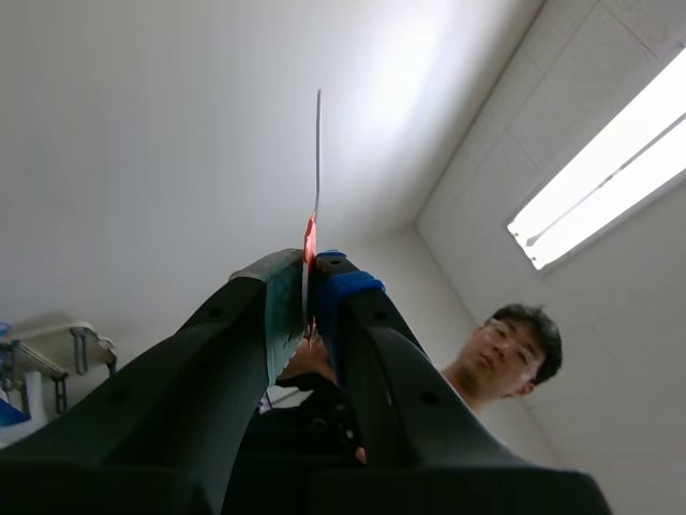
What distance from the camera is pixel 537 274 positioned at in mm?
1955

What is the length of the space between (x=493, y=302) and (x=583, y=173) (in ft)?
3.355

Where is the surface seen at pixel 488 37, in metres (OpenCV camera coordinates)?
(0.495, -0.778, 1.483)

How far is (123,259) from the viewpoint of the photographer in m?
1.679

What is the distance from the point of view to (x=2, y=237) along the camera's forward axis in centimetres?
127.8

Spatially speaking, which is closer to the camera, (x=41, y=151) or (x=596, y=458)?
(x=41, y=151)

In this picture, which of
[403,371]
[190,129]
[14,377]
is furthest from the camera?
[14,377]

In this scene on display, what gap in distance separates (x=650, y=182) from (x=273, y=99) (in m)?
1.222

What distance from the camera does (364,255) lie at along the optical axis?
277.3 cm

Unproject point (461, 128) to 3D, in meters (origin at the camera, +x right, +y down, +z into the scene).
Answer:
(0.524, -0.594, 1.963)

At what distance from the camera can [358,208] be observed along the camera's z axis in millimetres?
2252

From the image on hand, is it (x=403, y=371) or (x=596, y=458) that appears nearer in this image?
(x=403, y=371)

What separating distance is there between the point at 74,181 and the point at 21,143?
192mm

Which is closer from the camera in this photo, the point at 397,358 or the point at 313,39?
the point at 397,358

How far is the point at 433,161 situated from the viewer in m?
2.148

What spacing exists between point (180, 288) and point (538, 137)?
1788 millimetres

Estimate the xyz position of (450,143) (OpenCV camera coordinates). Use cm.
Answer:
(49.3, -54.5, 204.5)

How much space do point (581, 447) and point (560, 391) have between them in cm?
32.2

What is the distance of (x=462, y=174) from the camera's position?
85.38 inches

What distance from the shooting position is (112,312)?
2000 mm

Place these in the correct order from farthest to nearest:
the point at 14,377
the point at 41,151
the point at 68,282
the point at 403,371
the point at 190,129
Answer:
the point at 14,377 → the point at 68,282 → the point at 190,129 → the point at 41,151 → the point at 403,371

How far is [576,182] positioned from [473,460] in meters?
1.752

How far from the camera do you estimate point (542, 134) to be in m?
1.623
